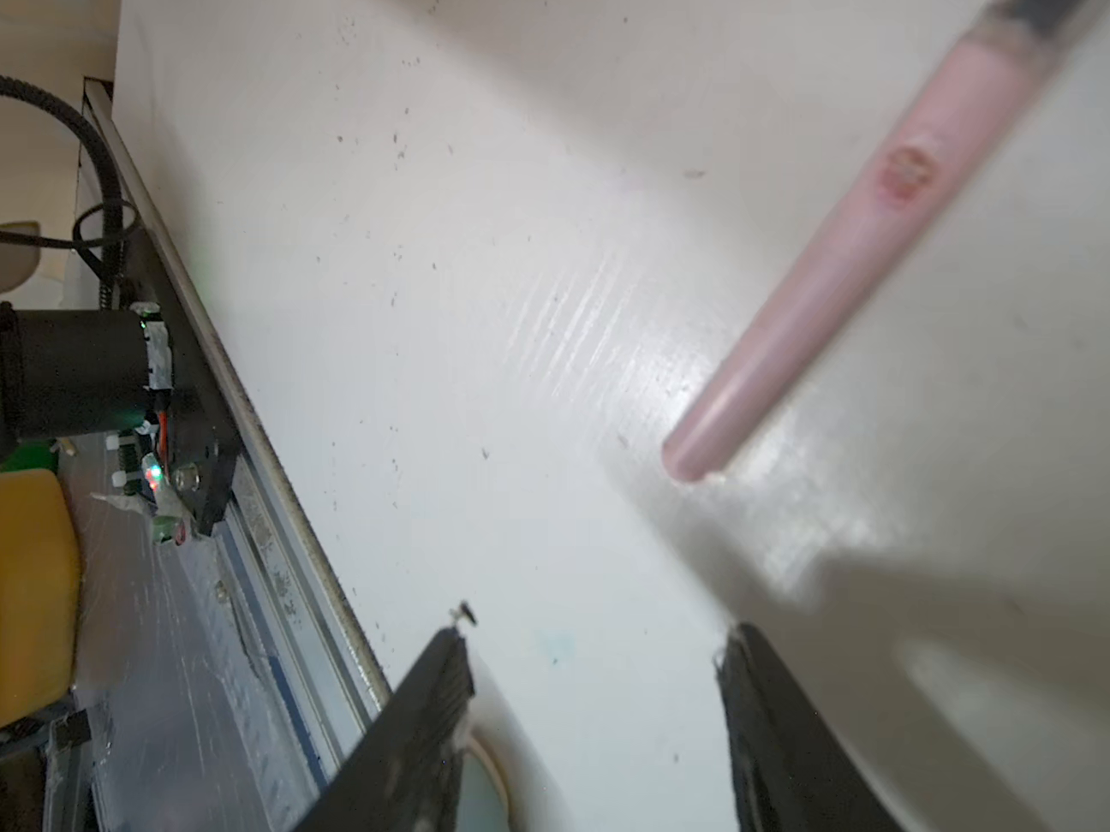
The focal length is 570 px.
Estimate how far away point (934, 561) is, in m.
0.09
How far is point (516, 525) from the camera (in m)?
0.15
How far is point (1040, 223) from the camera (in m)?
0.08
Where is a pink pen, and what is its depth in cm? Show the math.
Location: (995, 71)
Edges: (906, 113), (974, 169)
Apparent span = sqrt((974 - 906)**2 + (169 - 113)**2) = 88 px
Real span ~ 1.3 cm
Distance from the camera = focal length * real span / apparent span = 570 * 1.3 / 88 = 8.4 cm
